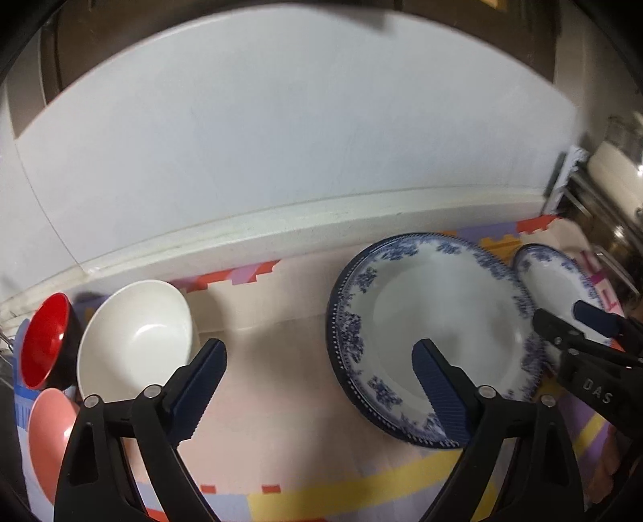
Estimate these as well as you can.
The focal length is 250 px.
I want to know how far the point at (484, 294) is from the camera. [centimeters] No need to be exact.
About 21 centimeters.
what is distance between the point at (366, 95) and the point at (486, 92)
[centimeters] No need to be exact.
About 14 centimeters.
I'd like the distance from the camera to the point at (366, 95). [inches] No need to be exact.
About 6 inches.
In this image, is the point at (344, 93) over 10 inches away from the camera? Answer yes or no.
No.
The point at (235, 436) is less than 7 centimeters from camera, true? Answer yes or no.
No.
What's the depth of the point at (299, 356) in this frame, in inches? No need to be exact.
About 7 inches.
